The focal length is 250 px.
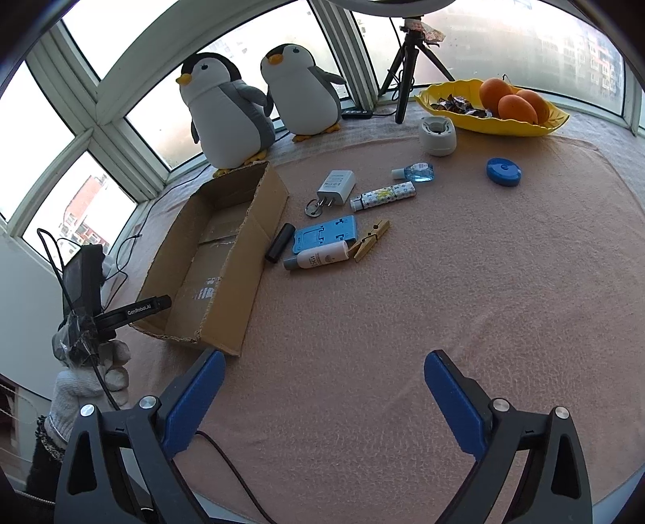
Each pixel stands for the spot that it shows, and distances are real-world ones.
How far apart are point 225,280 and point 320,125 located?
1.235ft

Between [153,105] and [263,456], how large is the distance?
84.1 cm

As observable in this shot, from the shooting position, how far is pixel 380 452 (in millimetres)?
160

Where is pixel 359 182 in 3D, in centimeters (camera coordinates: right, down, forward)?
(5.0, -13.5, 32.3)

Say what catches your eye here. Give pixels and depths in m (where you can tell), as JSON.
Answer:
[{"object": "white tube", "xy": [317, 258], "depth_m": 0.261}, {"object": "tripod", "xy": [407, 73]}, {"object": "yellow tray", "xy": [520, 128]}, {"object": "key ring", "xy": [313, 208]}, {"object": "counter", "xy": [444, 306], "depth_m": 0.202}]

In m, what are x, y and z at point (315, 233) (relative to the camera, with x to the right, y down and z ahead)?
(-0.011, -0.056, 0.294)

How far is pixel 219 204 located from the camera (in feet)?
1.339

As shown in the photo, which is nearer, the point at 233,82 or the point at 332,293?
the point at 332,293

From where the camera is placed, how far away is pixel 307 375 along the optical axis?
0.216 m

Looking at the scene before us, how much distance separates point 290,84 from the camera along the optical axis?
355mm

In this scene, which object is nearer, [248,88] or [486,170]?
[486,170]

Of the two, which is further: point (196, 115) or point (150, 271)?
point (196, 115)

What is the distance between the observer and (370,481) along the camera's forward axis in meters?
0.148

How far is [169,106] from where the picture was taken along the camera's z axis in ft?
1.541

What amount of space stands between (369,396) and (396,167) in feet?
0.965

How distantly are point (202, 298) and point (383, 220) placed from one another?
25.3 cm

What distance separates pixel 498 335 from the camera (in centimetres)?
17.0

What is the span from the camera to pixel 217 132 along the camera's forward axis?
16.85 inches
